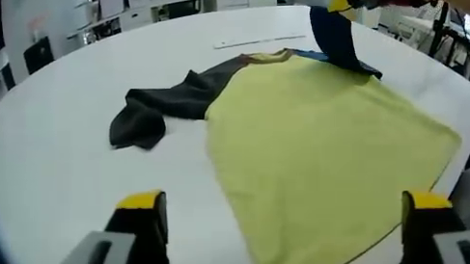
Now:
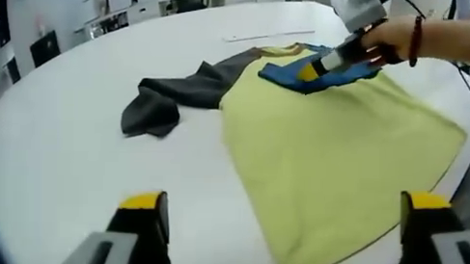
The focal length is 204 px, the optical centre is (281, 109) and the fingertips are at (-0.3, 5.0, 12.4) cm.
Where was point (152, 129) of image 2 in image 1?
[139, 140]
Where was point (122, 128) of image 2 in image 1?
[110, 140]
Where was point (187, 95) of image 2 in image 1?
[174, 106]
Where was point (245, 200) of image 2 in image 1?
[229, 213]
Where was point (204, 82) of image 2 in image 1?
[190, 92]
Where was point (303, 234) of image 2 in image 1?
[288, 247]
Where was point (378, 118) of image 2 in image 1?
[369, 124]
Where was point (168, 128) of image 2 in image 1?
[154, 140]
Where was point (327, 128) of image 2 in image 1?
[315, 137]
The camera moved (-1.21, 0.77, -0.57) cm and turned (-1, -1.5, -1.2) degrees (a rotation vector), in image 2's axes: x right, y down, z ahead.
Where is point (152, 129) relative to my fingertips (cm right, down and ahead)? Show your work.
Match in image 1: (139, 140)
Lens distortion: too large to triangulate
Depth: about 24.8 cm
Right of the camera: about -18.4 cm
Down from the camera: about 2.8 cm
Offset = (right, down, depth) - fingertips = (-18.4, 2.8, 24.8) - (-0.3, 5.0, 12.4) = (-18.1, -2.2, 12.4) cm
Between the fingers? no
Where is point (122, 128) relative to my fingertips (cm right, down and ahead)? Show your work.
Match in image 1: (110, 140)
Lens distortion: too large to triangulate
Depth: about 23.2 cm
Right of the camera: about -23.6 cm
Down from the camera: about 2.9 cm
Offset = (right, down, depth) - fingertips = (-23.6, 2.9, 23.2) - (-0.3, 5.0, 12.4) = (-23.3, -2.1, 10.8) cm
Between the fingers? no
